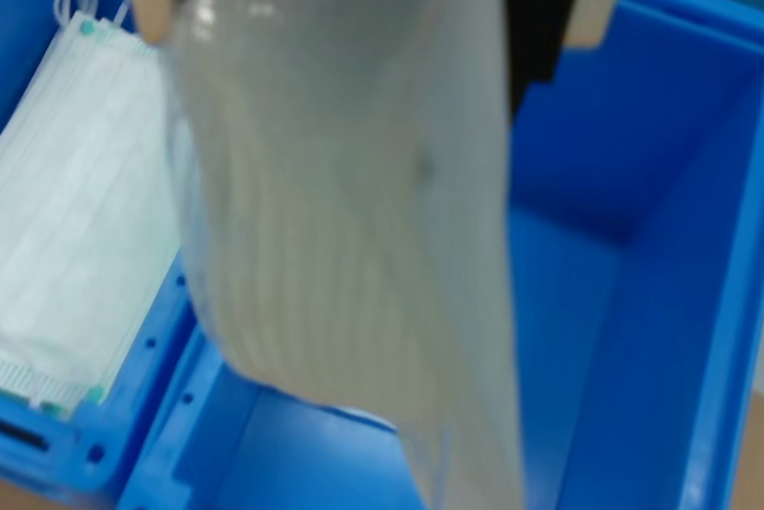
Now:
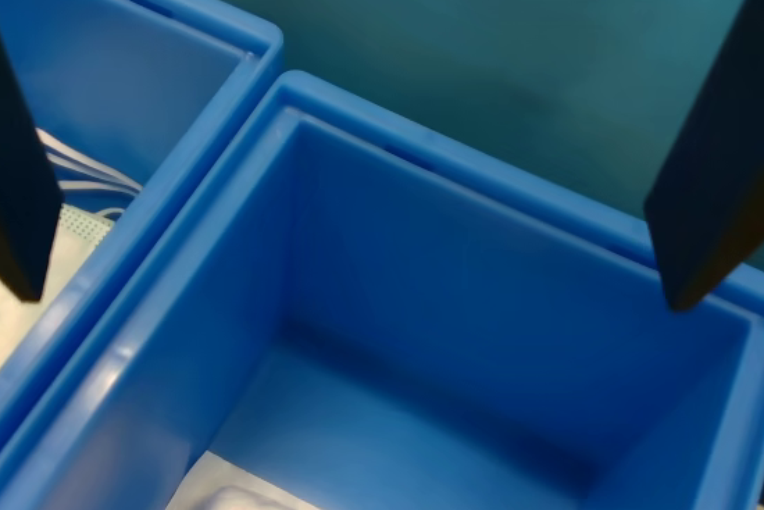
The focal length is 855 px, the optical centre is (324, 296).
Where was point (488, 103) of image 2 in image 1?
out of view
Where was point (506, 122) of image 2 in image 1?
out of view
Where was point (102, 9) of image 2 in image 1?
out of view
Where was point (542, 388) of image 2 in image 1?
[596, 151]
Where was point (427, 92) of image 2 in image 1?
out of view
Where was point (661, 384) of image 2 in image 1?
[698, 125]
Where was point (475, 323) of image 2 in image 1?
[544, 101]
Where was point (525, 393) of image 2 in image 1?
[581, 160]
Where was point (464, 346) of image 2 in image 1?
[532, 126]
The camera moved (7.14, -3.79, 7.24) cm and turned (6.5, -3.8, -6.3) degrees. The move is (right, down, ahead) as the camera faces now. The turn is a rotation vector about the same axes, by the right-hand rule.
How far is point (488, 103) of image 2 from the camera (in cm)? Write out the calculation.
Same point in image 1: out of view, so can't triangulate
Depth by eye ≈ 28.7 cm
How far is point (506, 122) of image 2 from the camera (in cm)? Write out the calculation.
Same point in image 1: out of view, so can't triangulate
Depth by eye ≈ 29.0 cm
